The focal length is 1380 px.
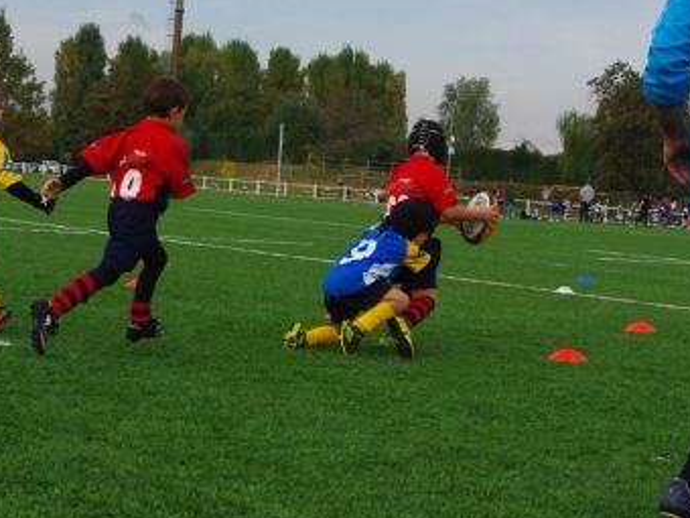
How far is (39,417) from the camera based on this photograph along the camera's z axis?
211 inches

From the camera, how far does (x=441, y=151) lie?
26.8ft

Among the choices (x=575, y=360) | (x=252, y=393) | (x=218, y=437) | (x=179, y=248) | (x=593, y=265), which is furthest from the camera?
(x=593, y=265)

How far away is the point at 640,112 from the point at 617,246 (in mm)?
52098

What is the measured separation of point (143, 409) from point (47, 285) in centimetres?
579

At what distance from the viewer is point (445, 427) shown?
5.67 meters

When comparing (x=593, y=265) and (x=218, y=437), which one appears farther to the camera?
(x=593, y=265)

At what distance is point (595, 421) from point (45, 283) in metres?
6.46

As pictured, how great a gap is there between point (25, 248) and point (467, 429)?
34.7 ft

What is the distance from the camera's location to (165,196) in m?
7.96

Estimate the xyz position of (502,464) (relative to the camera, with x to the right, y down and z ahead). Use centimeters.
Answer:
(57, 74, 498)

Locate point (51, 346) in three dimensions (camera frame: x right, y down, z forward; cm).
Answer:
(-158, 47, 741)

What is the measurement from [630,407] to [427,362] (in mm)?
1481

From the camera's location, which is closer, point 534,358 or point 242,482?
point 242,482

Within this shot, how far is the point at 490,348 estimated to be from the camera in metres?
8.63

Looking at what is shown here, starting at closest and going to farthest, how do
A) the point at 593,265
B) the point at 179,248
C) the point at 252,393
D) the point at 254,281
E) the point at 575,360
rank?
the point at 252,393
the point at 575,360
the point at 254,281
the point at 179,248
the point at 593,265

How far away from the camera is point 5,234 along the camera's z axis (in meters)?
17.6

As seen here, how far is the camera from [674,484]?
4032 mm

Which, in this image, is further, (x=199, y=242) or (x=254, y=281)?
(x=199, y=242)

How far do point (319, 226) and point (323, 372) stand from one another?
21.2 m

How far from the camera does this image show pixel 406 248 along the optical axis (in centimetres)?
813

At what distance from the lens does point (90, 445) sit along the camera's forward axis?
4.87 meters

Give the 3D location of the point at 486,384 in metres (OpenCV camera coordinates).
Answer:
(0.71, 0.63, 6.95)
